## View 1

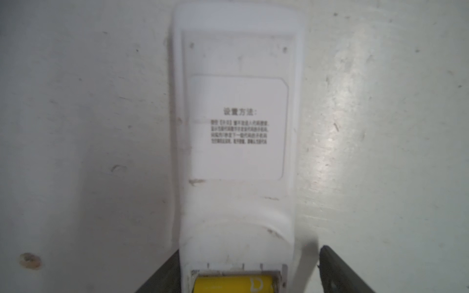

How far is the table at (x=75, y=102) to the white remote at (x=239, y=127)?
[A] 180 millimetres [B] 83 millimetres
B
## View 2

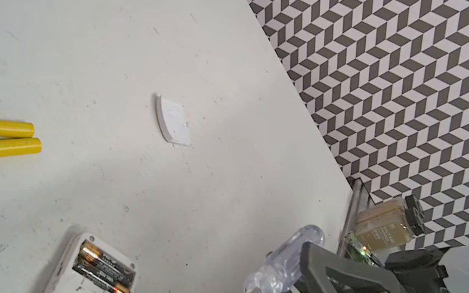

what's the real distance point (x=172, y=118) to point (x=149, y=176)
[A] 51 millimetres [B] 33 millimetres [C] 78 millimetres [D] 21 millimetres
C
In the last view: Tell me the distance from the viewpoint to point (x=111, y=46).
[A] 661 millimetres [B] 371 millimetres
B
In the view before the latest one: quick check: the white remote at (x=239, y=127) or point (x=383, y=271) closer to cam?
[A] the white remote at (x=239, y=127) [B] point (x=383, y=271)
A
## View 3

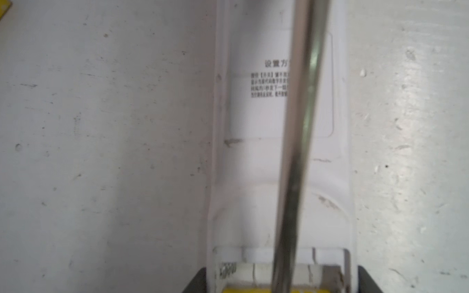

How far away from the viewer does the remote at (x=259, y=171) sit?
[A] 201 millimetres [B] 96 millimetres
B
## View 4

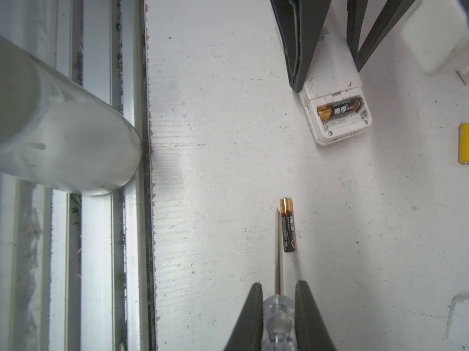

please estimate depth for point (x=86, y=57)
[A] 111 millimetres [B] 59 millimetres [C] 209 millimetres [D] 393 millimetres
C
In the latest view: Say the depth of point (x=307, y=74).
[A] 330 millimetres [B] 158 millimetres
B
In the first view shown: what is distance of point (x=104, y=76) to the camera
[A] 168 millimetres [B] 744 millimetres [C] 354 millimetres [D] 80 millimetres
D
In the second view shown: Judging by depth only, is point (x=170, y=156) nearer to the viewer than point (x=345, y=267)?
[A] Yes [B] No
B
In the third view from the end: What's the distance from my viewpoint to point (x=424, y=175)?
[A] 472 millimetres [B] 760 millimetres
B
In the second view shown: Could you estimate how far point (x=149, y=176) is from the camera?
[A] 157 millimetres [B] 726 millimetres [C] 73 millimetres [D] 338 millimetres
D
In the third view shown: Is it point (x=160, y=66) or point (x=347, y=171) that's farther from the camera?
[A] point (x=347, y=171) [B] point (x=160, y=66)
B
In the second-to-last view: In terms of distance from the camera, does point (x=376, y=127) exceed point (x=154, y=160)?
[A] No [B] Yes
A
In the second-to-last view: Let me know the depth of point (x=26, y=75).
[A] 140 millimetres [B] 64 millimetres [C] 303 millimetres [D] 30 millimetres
A
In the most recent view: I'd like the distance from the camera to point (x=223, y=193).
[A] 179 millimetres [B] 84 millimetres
A
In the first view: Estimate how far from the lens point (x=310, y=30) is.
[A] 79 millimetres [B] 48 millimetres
A
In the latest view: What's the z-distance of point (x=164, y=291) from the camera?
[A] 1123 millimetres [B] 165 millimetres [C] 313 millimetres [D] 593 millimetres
B
